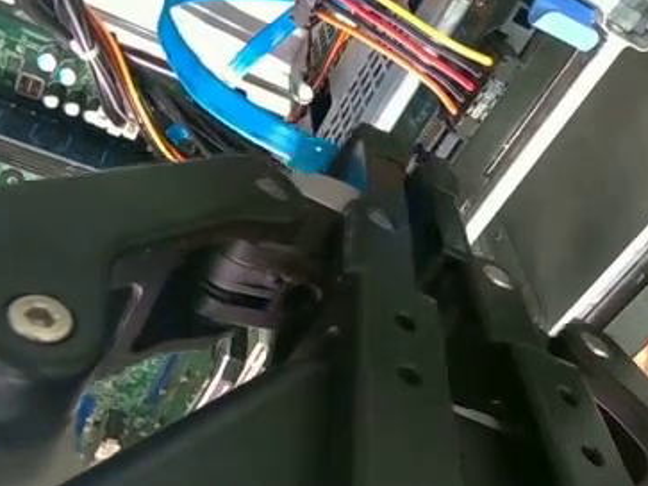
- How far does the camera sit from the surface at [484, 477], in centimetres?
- Around 8.2 centimetres.
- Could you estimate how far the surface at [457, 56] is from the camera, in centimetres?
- Depth: 17.2 centimetres.
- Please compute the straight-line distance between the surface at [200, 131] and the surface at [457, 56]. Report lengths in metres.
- About 0.133 metres apart.
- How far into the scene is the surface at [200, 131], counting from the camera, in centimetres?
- Close to 27.7 centimetres.
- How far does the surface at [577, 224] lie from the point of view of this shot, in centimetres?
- The depth is 25.5 centimetres.
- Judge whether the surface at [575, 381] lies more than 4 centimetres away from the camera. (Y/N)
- Y
